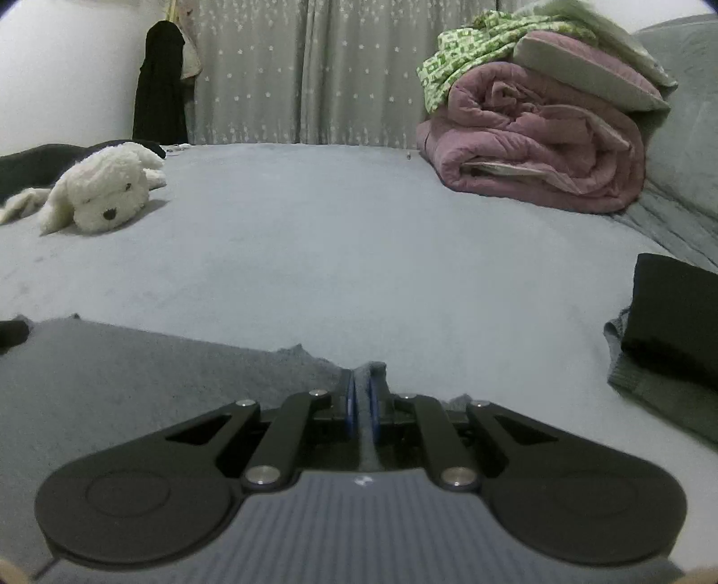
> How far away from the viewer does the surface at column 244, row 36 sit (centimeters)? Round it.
Depth: 158 cm.
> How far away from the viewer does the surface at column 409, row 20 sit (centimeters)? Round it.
Depth: 151 cm.
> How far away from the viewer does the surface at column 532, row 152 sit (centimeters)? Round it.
Depth: 55 cm.
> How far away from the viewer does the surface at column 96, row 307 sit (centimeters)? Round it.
Depth: 20 cm.
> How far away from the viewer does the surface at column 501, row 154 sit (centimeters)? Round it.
Depth: 56 cm.
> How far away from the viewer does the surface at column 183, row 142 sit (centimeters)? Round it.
Depth: 193 cm.
